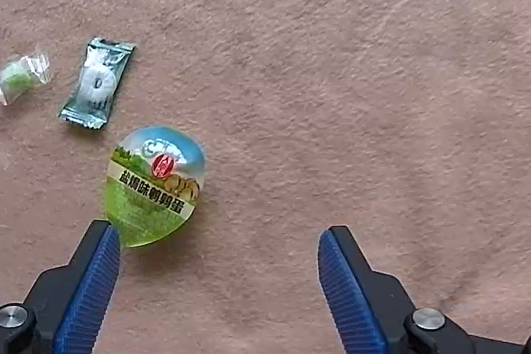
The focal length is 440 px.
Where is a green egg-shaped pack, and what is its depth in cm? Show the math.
Location: (156, 185)
Edges: (140, 248), (165, 125)
Span in pixels = sqrt((165 - 140)^2 + (248 - 125)^2) = 126 px
Real span ≈ 5.2 cm
Depth = focal length * real span / span in pixels = 440 * 5.2 / 126 = 18.2 cm
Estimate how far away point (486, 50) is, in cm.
16.7
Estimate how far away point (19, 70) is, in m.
0.21
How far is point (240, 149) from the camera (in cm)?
18.6
